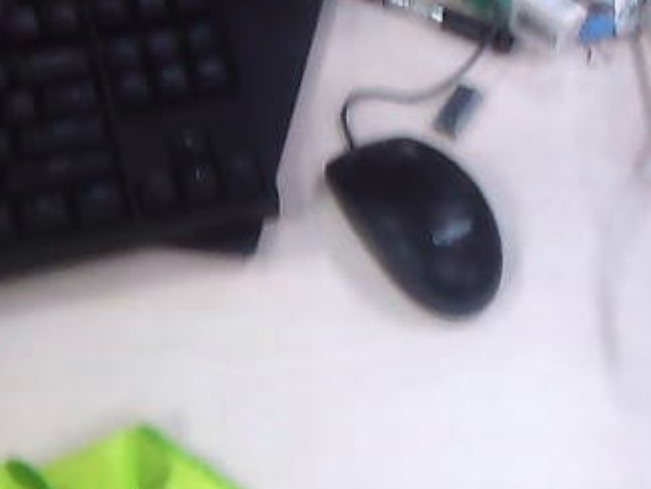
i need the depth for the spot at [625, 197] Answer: 48.4 cm
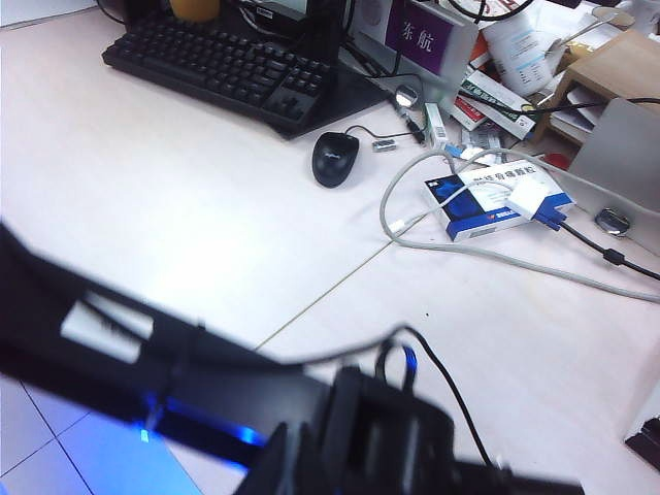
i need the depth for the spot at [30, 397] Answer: 118.0 cm
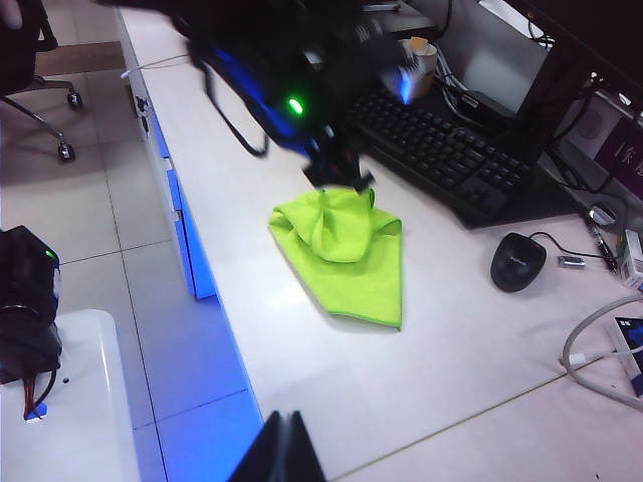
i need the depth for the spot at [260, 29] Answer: 28.1 cm
